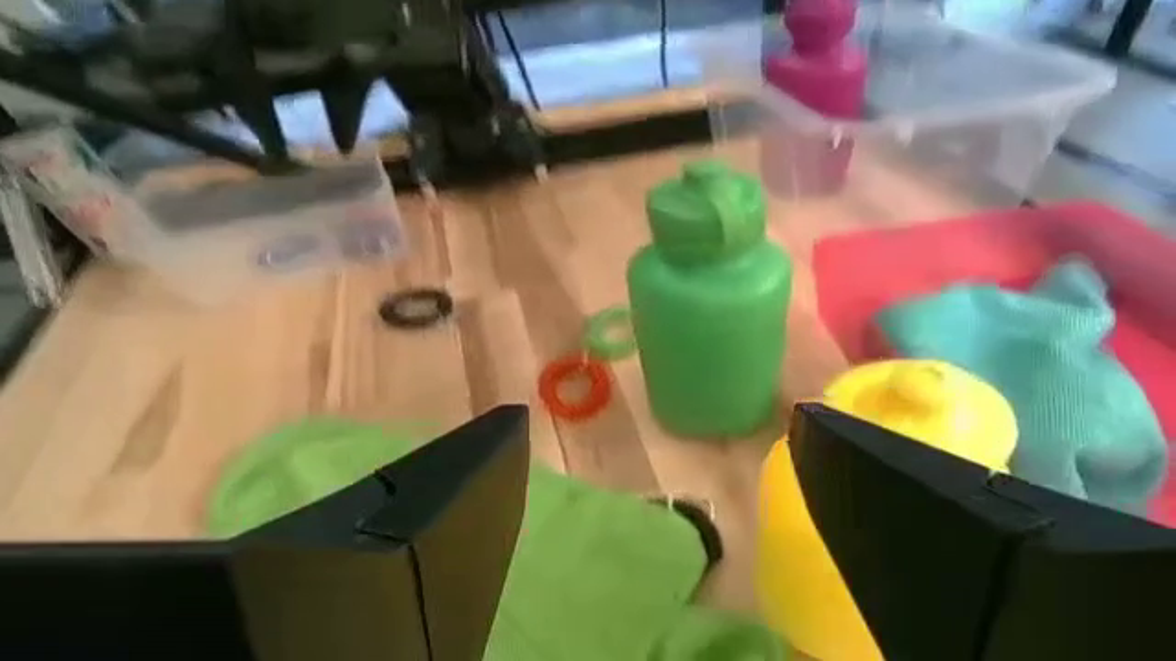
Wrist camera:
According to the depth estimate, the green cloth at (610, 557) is 29.7 centimetres from the camera.
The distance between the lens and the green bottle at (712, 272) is 26.5 centimetres.
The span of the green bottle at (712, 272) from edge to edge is 7.3 centimetres.
